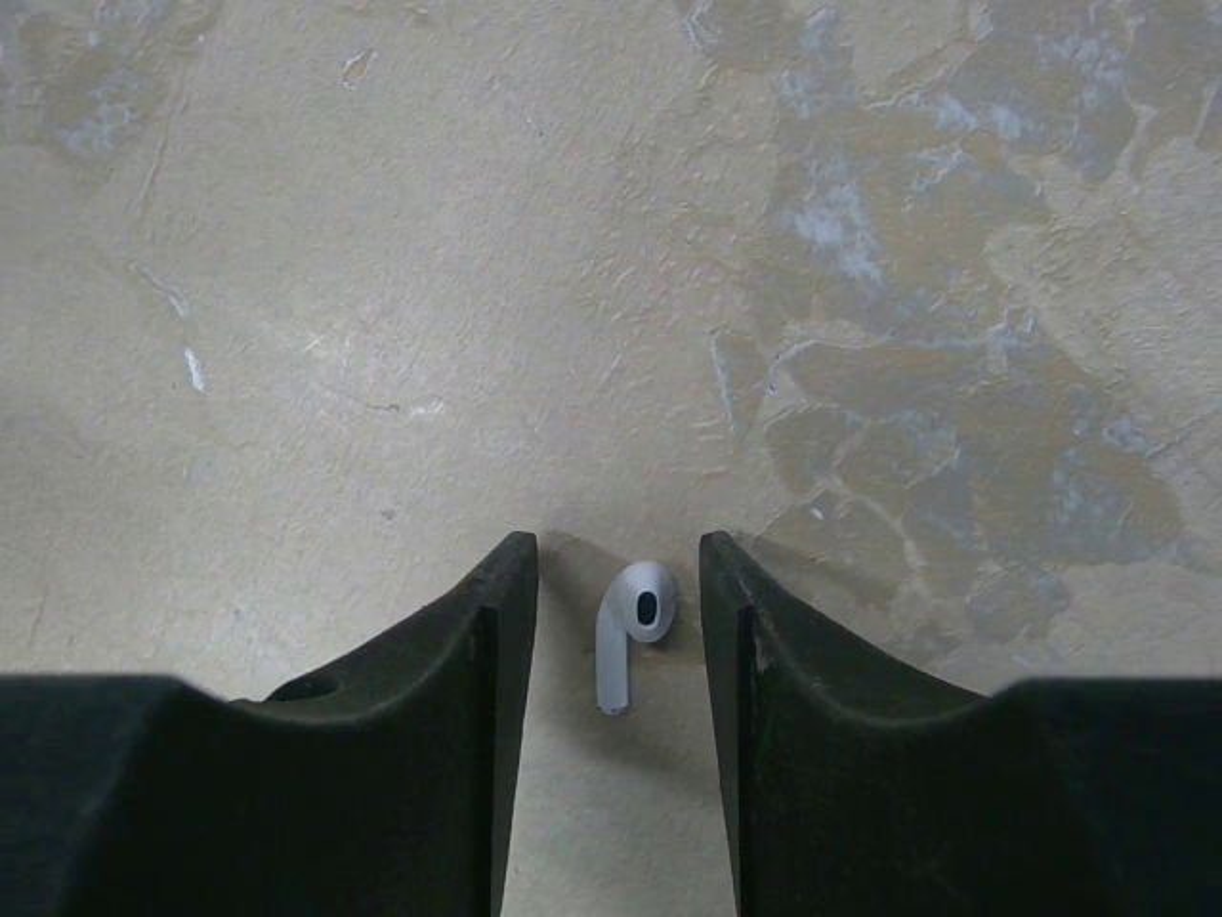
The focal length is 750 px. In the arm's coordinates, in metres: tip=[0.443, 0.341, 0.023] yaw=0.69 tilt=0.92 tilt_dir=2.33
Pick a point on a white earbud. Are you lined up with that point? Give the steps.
White earbud: at (638, 602)
Spot straight below the gripper: (620, 546)
Error right in the picture ~ 0.004 m
Error up in the picture ~ -0.011 m
Picture right, in the arm's axes = (cos(yaw), sin(yaw)) = (cos(0.69), sin(0.69)) = (0.771, 0.637)
Picture up, in the arm's axes = (-sin(yaw), cos(yaw)) = (-0.637, 0.771)
Move = error right * picture right + error up * picture up = 0.004 * (0.771, 0.637) + (-0.011) * (-0.637, 0.771) = (0.010, -0.006) m
New position = tip + move = (0.443, 0.341) + (0.010, -0.006) = (0.453, 0.335) m
Distance to move = sqrt(0.010**2 + (-0.006)**2) = 0.012 m
Lined up (within 0.02 m)? 0.012 < 0.02, so yes
